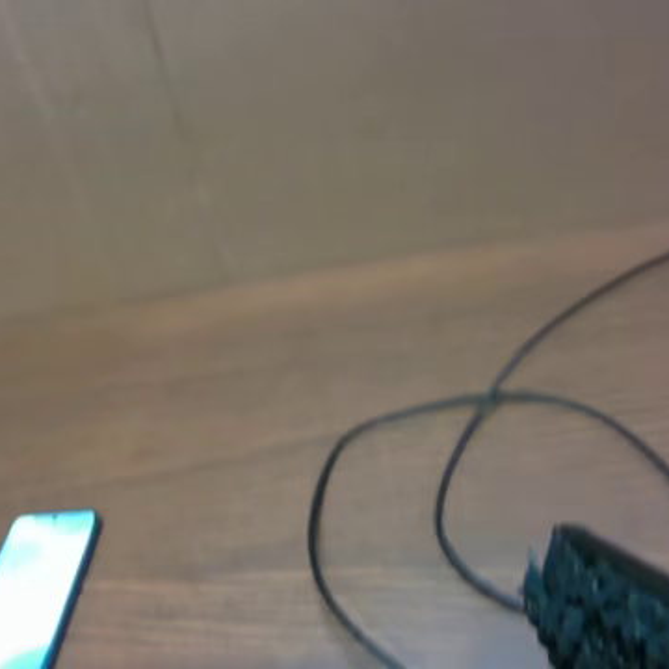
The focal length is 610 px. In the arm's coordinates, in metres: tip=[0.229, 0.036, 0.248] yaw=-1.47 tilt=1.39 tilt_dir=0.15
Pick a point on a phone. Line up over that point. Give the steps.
Phone: at (12, 632)
Going straight down, the gripper lands: below the image
Offset right in the image ≈ -0.230 m
Offset up in the image ≈ 0.151 m
Image right, in the arm's axes = (cos(yaw), sin(yaw)) = (cos(-1.47), sin(-1.47)) = (0.101, -0.995)
Image up, in the arm's axes = (-sin(yaw), cos(yaw)) = (0.995, 0.101)
Move = offset right × image right + offset up × image up = -0.230 × (0.101, -0.995) + 0.151 × (0.995, 0.101) = (0.127, 0.244) m
Target = tip + move = (0.229, 0.036) + (0.127, 0.244) = (0.356, 0.280) m
Length of the move = √(0.127² + 0.244²) = 0.275 m
Already lined up (within 0.02 m)? 0.275 ≥ 0.02, so no
